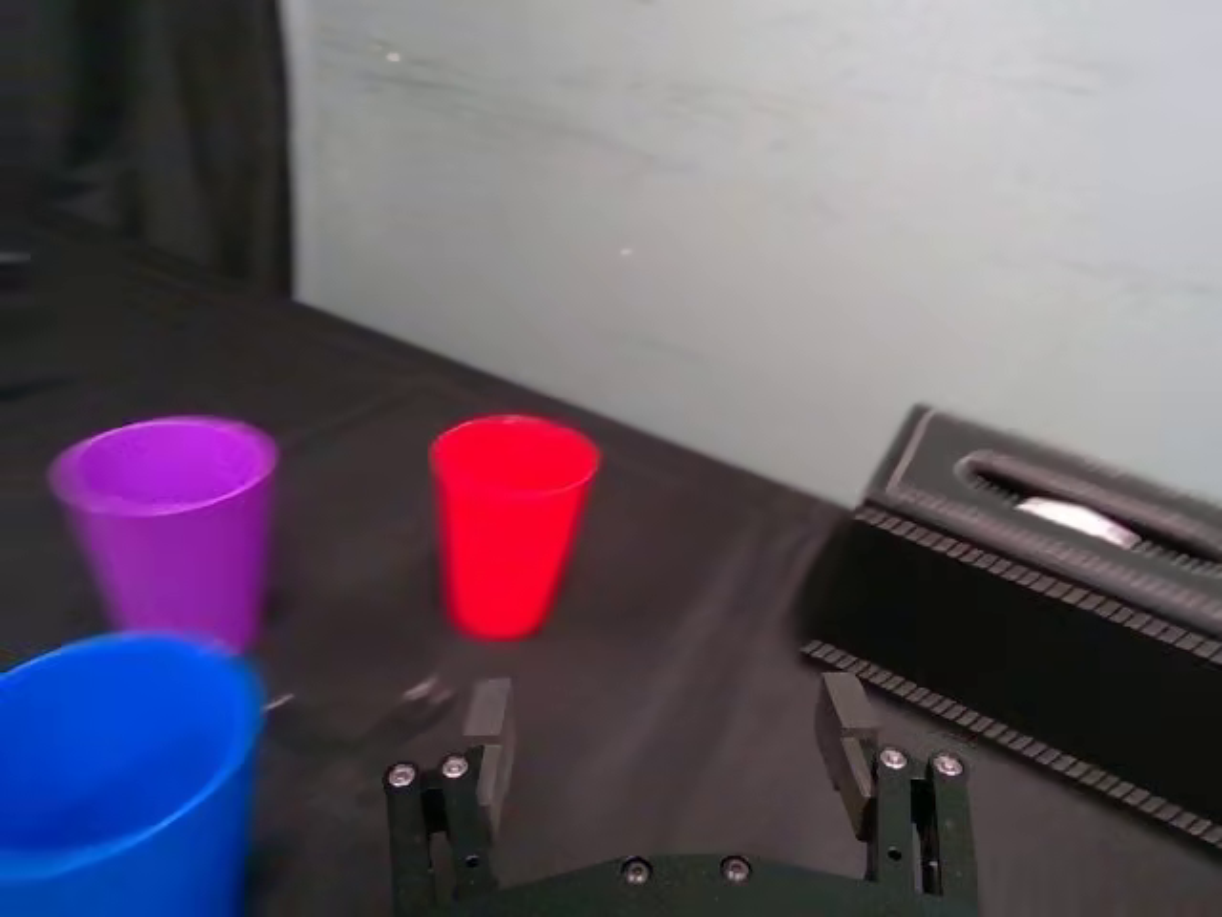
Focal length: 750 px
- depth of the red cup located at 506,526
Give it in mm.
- 287 mm.
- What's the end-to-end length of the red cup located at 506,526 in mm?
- 95 mm.
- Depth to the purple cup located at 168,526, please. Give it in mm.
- 241 mm.
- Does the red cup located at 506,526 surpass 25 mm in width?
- Yes.
